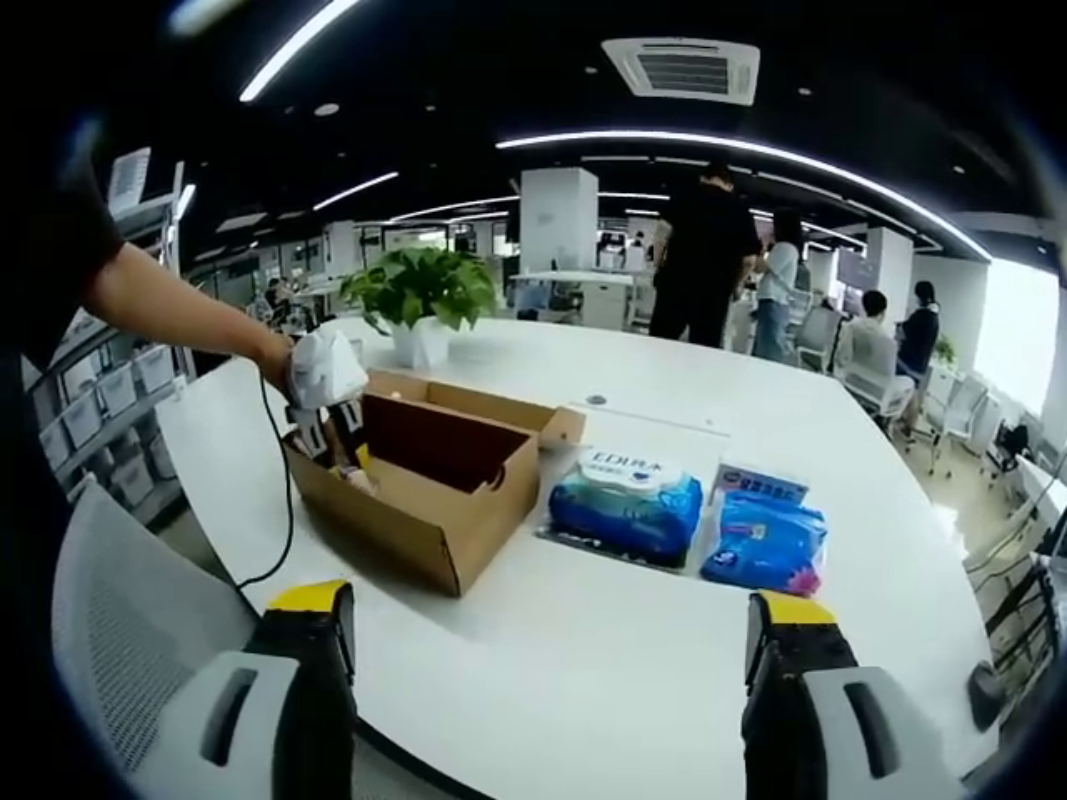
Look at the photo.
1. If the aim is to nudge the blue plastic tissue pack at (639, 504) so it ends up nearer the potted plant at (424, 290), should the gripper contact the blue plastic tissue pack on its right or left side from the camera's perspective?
right
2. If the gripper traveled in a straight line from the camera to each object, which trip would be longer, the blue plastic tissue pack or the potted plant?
the potted plant
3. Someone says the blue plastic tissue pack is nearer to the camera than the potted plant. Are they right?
yes
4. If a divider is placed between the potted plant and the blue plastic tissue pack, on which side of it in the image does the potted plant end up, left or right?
left
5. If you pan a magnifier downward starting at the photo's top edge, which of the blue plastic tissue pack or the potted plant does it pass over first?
the potted plant
